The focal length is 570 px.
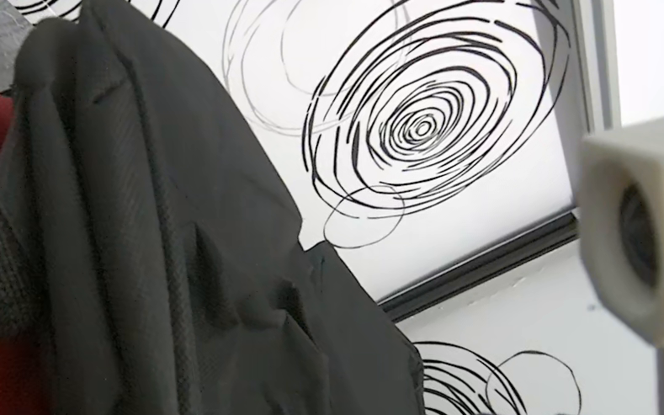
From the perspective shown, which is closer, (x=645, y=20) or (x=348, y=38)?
(x=348, y=38)

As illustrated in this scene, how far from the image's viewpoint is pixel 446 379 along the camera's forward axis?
934 millimetres

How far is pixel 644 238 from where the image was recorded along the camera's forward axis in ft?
0.378

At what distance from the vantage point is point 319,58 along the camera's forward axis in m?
0.624

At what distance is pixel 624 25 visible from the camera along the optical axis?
2.345 feet

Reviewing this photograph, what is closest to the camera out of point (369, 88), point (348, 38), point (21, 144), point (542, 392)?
point (21, 144)

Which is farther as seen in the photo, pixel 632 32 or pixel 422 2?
pixel 632 32

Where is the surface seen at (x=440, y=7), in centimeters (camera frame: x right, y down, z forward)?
(9.8, -18.5, 63.9)

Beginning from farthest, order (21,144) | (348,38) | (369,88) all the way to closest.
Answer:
1. (369,88)
2. (348,38)
3. (21,144)

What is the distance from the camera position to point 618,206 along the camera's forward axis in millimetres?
121

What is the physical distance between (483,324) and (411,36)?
1.551ft

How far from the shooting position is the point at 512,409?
2.900 ft

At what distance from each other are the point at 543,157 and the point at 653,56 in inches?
6.05

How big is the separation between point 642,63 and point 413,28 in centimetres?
28.7

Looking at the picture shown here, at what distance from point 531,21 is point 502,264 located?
0.369m

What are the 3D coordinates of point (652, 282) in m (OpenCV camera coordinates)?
(0.053, 0.013, 0.114)

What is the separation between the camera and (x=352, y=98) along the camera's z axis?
677 mm

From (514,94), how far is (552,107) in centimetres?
6.4

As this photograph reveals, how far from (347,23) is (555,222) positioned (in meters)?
0.491

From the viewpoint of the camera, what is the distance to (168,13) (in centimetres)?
52.6

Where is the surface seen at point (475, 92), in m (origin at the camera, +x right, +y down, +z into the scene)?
(0.152, -0.120, 0.734)

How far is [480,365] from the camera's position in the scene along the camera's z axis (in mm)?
924
